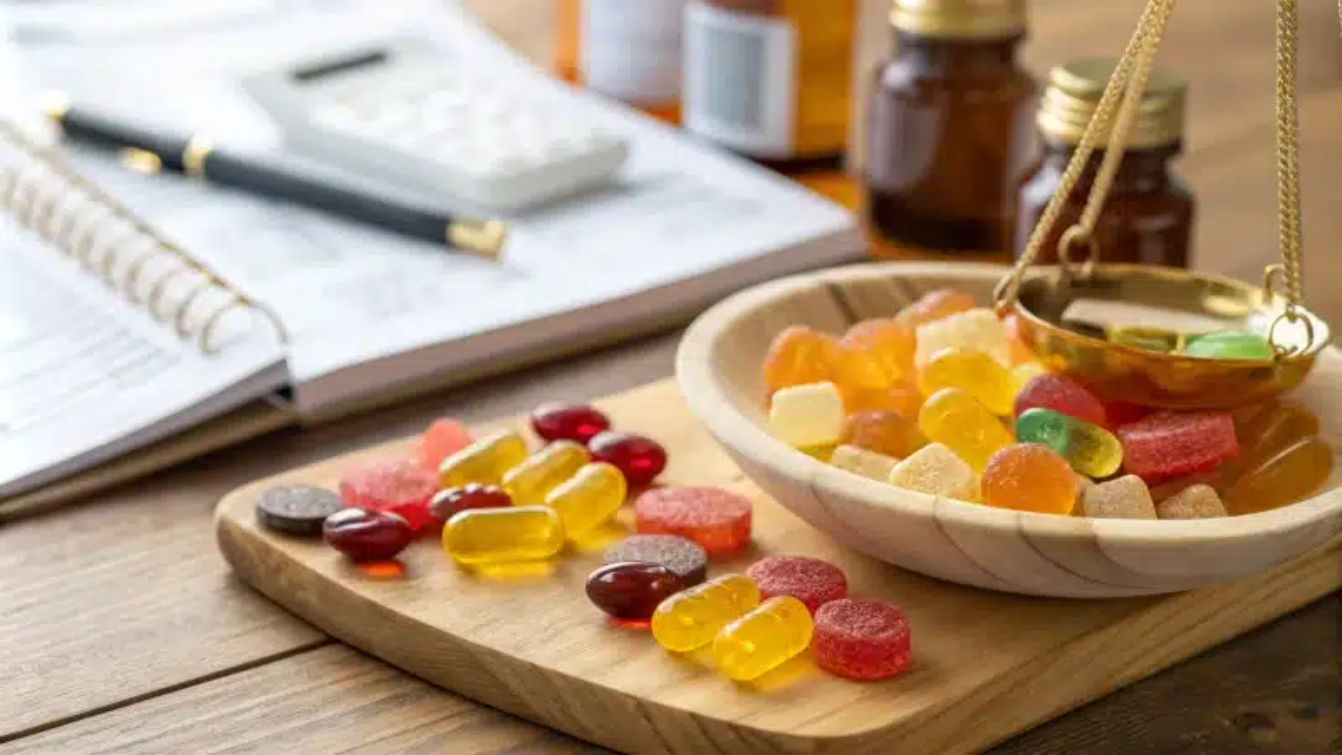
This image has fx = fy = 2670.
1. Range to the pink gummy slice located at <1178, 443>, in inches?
around 20.4in
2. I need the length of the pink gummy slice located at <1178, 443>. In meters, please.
around 0.022m
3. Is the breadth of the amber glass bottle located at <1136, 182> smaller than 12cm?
yes
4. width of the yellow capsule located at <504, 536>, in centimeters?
around 1.1cm
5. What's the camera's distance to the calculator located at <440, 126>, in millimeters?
around 722mm
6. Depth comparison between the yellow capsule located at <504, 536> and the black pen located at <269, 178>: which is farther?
the black pen
